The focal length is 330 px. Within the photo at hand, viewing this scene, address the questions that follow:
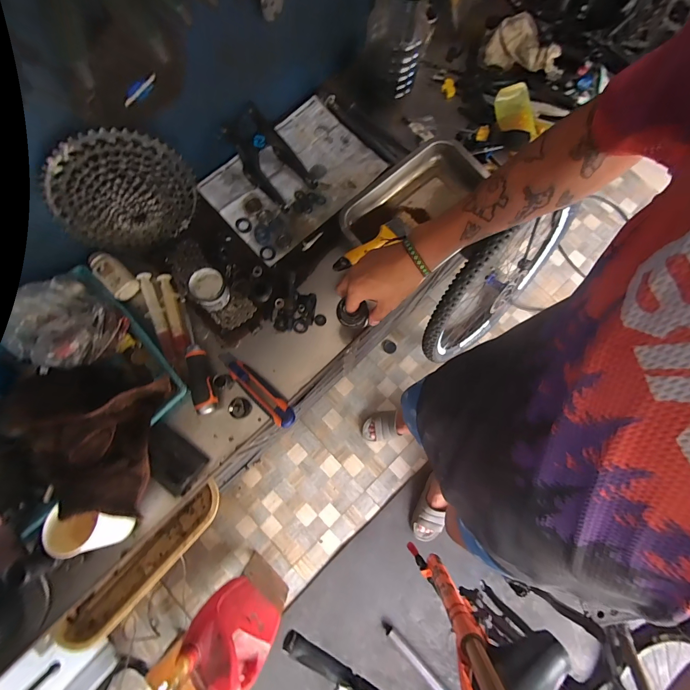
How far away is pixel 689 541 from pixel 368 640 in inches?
59.42

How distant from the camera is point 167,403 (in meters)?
0.522

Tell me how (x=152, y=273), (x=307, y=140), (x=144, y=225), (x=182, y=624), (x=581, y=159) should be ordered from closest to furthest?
(x=581, y=159)
(x=144, y=225)
(x=152, y=273)
(x=307, y=140)
(x=182, y=624)

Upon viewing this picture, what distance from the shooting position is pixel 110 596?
1.965 feet

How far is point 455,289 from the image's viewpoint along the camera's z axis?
92.6cm

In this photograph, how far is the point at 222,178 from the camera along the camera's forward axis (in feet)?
1.988

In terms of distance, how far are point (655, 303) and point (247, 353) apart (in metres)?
0.515

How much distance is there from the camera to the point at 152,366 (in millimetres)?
554

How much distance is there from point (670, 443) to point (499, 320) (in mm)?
1463

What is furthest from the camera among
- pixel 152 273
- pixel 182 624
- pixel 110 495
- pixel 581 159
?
pixel 182 624

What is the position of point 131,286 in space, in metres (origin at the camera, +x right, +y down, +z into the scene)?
(-0.360, -0.099, 0.550)

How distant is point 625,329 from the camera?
0.630 ft

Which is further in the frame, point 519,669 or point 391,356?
point 391,356

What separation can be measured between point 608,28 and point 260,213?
77.5 cm

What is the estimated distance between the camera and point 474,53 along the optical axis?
2.247ft

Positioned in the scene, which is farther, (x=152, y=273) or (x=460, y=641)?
(x=460, y=641)

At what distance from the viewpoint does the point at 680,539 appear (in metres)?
0.190

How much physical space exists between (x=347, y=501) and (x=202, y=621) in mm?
637

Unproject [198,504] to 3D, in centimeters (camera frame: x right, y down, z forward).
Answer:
(-27.8, 30.3, 62.1)

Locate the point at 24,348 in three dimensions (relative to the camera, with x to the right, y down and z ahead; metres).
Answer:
(-0.473, 0.005, 0.483)

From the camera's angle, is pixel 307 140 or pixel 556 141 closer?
pixel 556 141

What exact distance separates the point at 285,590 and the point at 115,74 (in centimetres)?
154.5

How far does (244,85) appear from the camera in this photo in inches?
23.84
